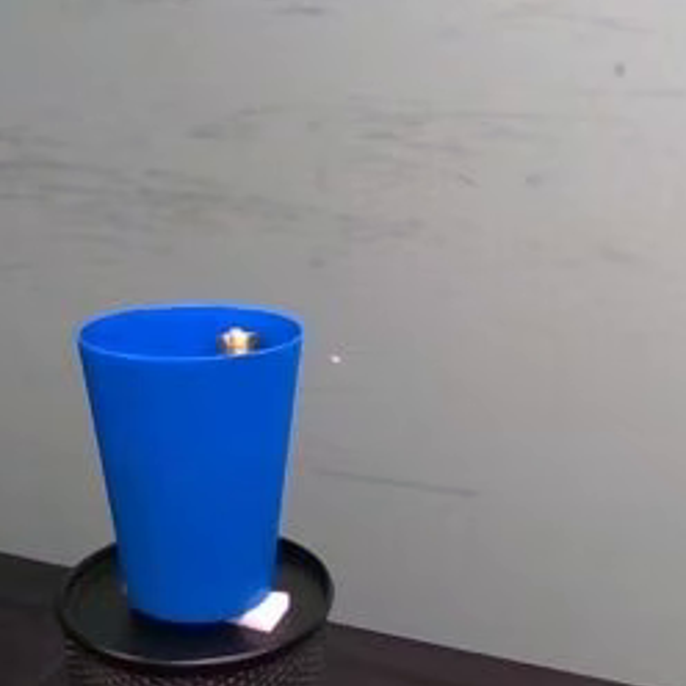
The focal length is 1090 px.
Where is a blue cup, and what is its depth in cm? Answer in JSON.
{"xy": [192, 419], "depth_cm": 28.0}
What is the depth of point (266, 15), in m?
0.726
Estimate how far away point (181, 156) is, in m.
0.780
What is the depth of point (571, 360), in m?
0.738
